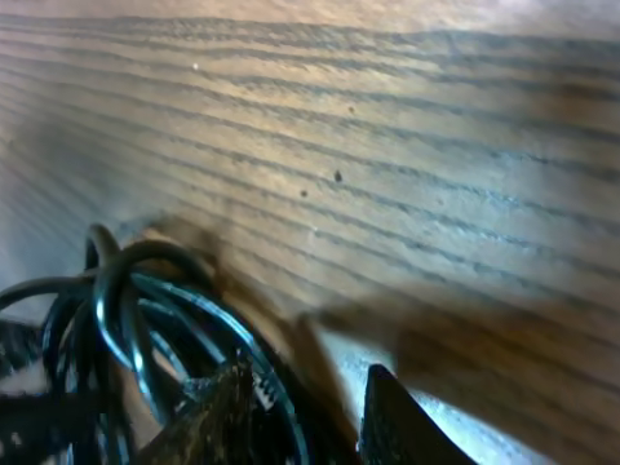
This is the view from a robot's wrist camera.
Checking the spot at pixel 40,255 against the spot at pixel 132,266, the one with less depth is the spot at pixel 132,266.
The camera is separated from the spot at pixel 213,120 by 12cm.
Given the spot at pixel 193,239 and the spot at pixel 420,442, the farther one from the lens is the spot at pixel 193,239.
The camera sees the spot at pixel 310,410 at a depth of 12cm.
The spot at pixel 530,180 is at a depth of 8cm.
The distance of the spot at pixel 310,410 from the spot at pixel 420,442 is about 6cm.
